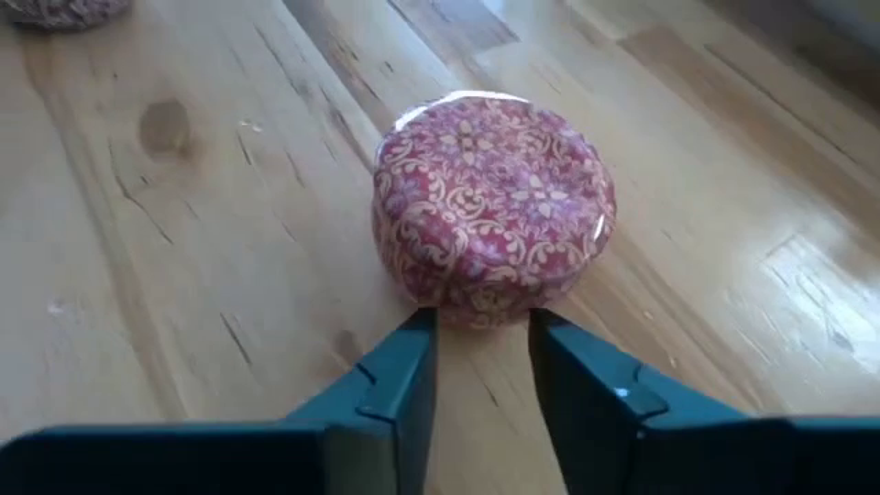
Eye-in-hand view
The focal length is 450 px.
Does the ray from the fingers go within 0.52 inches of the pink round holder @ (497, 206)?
Nope
